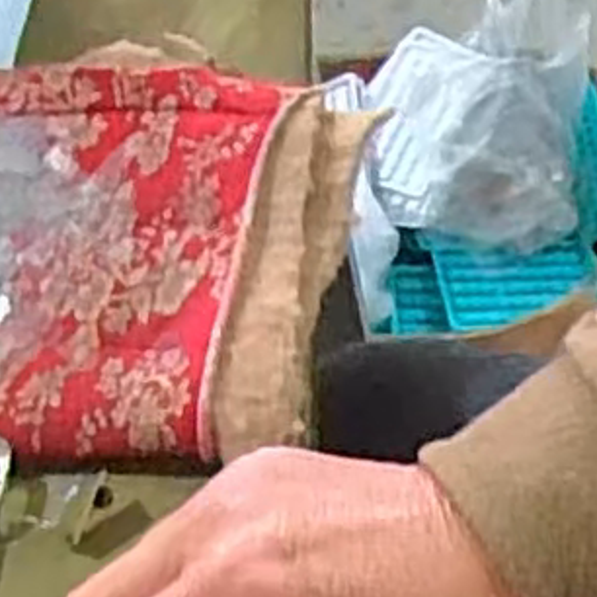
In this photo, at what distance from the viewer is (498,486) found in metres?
0.305

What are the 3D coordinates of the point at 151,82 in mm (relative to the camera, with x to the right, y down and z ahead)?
(-55, -81, 478)

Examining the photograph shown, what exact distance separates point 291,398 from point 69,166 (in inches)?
5.28

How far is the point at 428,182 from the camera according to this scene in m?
0.959

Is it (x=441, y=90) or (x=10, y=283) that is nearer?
(x=10, y=283)

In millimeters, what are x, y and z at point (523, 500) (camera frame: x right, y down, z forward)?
(52, 46, 300)

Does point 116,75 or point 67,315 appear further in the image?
point 116,75

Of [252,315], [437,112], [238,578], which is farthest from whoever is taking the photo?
[437,112]

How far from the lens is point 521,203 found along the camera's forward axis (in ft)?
3.216

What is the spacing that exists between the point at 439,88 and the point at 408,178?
7.3 centimetres

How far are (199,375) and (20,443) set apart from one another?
0.200 feet

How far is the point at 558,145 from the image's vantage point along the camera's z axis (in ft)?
3.212

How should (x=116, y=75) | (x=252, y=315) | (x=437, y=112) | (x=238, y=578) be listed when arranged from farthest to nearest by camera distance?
(x=437, y=112) → (x=116, y=75) → (x=252, y=315) → (x=238, y=578)

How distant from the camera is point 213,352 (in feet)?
1.332

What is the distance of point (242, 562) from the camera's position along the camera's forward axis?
29.0cm

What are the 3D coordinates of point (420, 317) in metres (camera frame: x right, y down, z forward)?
(0.095, 0.014, 1.004)

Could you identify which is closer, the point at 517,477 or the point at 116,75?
the point at 517,477

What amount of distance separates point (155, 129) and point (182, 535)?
0.201 m

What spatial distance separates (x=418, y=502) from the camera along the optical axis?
312 mm

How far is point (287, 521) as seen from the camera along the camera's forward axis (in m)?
0.300

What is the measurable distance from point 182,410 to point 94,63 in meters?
0.157

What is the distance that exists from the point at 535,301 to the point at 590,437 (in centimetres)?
70.9

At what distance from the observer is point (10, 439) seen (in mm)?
410
